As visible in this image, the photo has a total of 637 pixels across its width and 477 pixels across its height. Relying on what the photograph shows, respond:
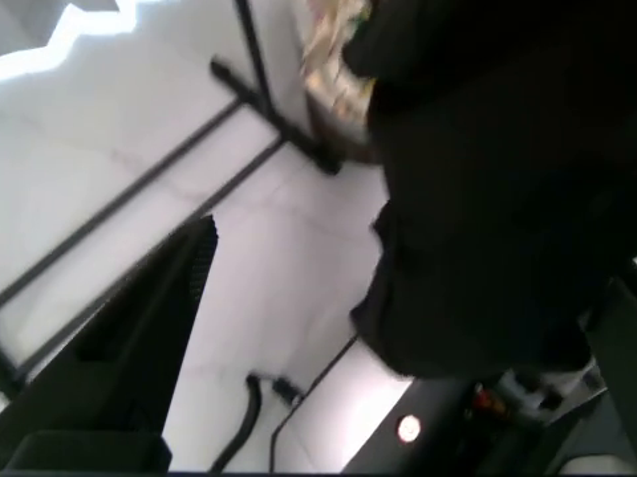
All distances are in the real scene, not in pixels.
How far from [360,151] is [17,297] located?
723 mm

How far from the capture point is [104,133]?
984 mm

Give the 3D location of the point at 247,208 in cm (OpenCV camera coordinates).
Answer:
(-14.6, -6.2, 91.9)

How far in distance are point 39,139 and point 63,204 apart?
17.3 centimetres

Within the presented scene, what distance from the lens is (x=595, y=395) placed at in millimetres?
307

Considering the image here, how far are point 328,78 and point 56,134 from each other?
2.500 ft

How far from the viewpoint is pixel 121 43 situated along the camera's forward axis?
106.1 cm

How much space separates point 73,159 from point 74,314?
343mm

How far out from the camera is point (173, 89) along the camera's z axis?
102.2cm

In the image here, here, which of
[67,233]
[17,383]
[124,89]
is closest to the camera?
[17,383]

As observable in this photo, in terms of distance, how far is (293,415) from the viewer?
540 mm

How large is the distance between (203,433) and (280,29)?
3.031 feet

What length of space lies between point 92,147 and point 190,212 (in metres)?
0.277

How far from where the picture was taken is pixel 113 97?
101.4 cm

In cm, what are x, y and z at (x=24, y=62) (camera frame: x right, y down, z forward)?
(-66.3, -39.9, 101.3)

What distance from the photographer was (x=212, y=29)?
1.076 metres

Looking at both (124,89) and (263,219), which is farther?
(124,89)

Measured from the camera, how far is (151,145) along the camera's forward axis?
975 mm

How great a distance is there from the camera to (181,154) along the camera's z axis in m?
0.966

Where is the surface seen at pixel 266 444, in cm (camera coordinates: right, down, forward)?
(-8.8, 35.6, 74.4)

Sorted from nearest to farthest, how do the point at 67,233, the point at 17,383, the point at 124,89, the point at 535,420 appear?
the point at 535,420
the point at 17,383
the point at 67,233
the point at 124,89

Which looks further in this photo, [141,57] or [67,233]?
[141,57]
